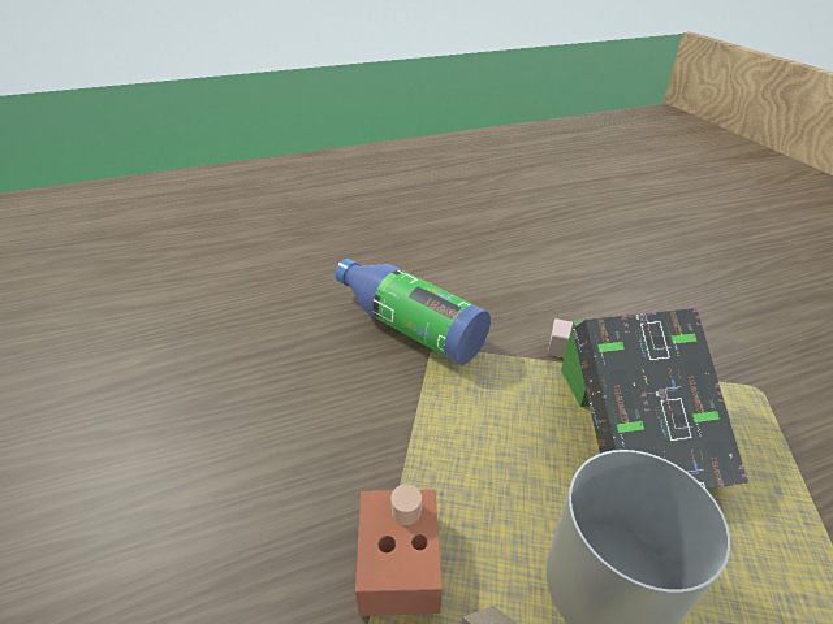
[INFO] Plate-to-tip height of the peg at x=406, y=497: 18 mm
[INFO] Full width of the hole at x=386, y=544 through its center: 12 mm
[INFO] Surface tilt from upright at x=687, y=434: 56°
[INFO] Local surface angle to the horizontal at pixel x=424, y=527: 1°
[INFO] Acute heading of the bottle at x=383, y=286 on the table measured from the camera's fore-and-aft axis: 50°
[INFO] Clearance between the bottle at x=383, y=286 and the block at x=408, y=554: 155 mm
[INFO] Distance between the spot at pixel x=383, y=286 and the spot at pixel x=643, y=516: 321 mm
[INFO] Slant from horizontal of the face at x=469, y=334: 88°
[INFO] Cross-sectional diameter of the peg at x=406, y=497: 21 mm
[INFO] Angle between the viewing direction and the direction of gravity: 51°
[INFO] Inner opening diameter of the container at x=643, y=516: 89 mm
